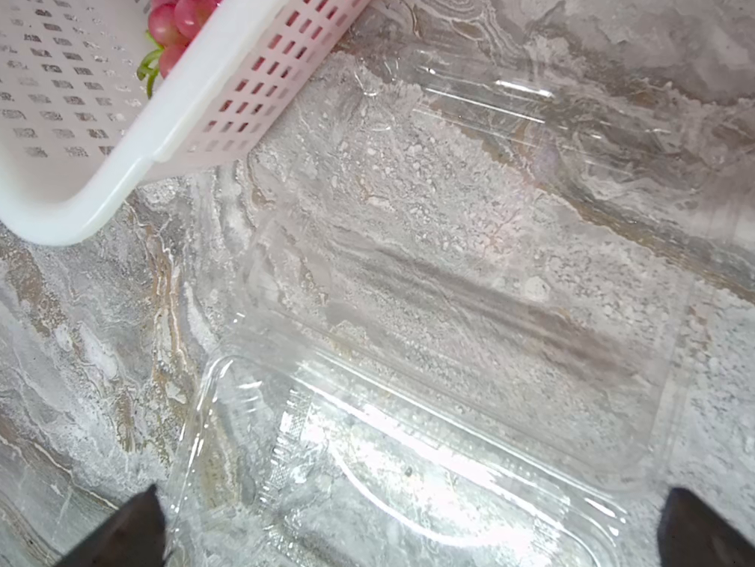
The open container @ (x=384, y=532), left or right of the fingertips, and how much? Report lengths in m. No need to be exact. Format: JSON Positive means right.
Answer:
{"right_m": -0.01}
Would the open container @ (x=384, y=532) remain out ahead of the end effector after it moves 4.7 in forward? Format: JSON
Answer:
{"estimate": false}
